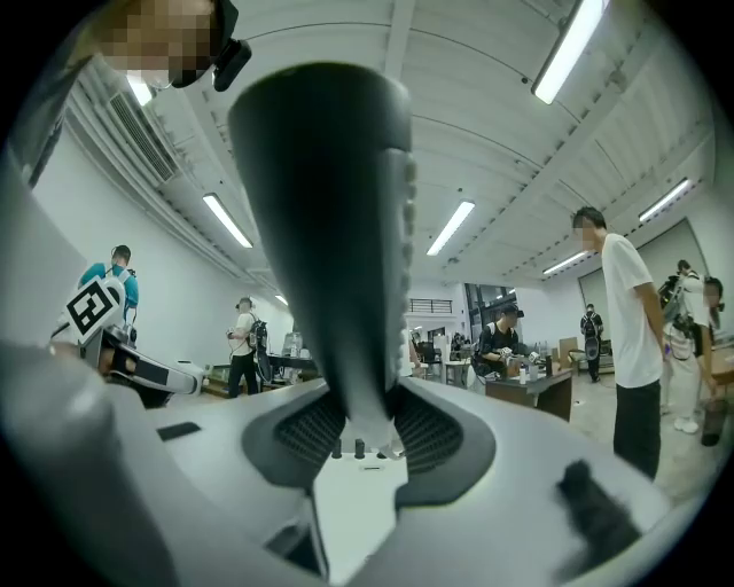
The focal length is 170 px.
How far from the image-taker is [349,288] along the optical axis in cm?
4.4

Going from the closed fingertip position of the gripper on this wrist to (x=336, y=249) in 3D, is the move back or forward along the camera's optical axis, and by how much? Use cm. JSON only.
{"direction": "back", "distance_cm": 6.8}

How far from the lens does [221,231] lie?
2558mm

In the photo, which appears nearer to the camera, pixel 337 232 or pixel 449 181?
pixel 337 232

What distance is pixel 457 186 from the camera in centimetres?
182.1

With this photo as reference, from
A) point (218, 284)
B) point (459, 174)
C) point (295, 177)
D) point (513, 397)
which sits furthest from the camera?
point (218, 284)

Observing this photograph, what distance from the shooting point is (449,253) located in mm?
3355

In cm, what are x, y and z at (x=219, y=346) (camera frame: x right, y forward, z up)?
(-361.3, 329.3, -128.7)

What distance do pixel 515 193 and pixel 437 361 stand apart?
4.213 meters

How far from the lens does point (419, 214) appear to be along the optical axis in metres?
2.389

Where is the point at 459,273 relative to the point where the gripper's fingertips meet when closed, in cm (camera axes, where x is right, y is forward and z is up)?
(221.6, 390.1, 54.6)

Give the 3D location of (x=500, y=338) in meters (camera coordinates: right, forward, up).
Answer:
(1.377, 1.549, -0.481)

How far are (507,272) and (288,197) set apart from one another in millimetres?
5329

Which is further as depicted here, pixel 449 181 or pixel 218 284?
pixel 218 284

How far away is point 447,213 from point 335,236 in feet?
9.183

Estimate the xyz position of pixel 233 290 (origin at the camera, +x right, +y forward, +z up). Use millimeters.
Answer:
(-3588, 3862, 70)

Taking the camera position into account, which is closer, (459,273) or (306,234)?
(306,234)

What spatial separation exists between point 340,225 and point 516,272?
5.523 m

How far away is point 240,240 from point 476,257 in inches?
176.79

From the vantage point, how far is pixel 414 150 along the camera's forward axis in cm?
145.4

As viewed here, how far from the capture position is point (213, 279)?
3182 millimetres

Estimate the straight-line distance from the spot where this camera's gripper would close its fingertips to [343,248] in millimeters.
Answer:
93

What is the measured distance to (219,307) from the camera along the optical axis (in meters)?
3.375

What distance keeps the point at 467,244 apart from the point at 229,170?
385.4cm

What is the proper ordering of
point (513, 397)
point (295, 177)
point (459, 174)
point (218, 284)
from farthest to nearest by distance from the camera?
point (218, 284) → point (459, 174) → point (513, 397) → point (295, 177)

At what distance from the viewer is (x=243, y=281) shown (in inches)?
161.51

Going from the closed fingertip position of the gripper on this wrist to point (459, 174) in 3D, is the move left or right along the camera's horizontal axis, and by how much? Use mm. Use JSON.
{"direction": "right", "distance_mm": 1046}
